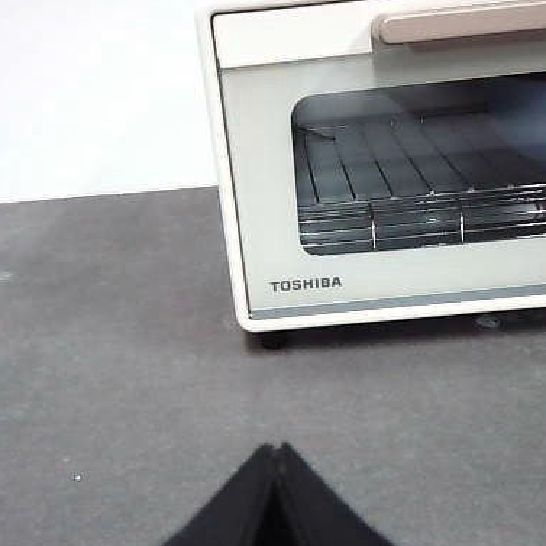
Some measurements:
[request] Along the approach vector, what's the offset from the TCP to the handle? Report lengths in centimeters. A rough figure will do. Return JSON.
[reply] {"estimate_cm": 22}
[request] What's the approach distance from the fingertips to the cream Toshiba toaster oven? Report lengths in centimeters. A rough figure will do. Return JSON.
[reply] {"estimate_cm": 26}
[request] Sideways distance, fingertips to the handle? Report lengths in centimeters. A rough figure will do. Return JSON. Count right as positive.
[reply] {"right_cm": 12}
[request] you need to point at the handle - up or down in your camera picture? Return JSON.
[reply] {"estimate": "up"}
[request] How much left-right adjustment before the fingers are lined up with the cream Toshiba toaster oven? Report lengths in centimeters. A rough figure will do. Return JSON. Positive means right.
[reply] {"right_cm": 11}
